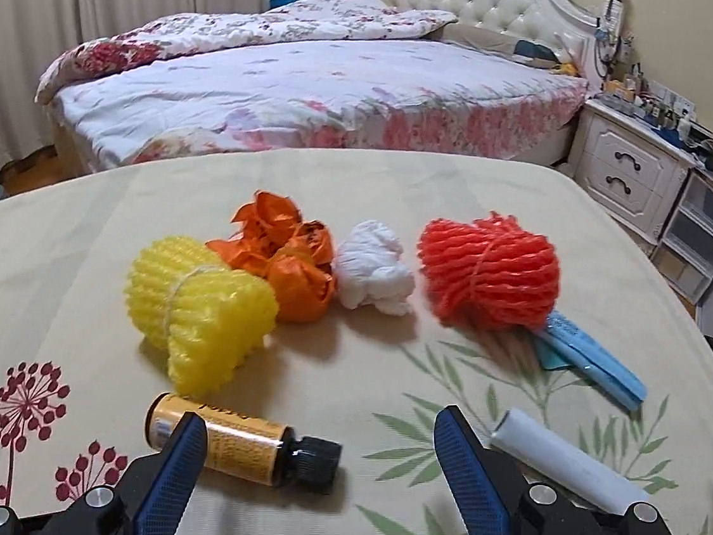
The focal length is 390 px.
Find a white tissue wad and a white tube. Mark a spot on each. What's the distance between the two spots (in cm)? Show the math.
White tissue wad: pixel (375, 267), depth ≈ 17.3 cm
White tube: pixel (568, 470), depth ≈ 12.4 cm
Offset across the image ≈ 11.2 cm
Depth offset = 17.3 − 12.4 = 4.9 cm
Total distance = √(offset across the image² + depth offset²) = √(11.2² + 4.9²) = 12.2 cm
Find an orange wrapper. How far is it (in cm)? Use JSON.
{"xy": [289, 261], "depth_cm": 16.7}
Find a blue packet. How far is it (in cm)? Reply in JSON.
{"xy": [594, 359], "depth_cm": 16.1}
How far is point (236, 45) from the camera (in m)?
0.974
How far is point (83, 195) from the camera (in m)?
0.285
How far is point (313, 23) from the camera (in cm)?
110.6
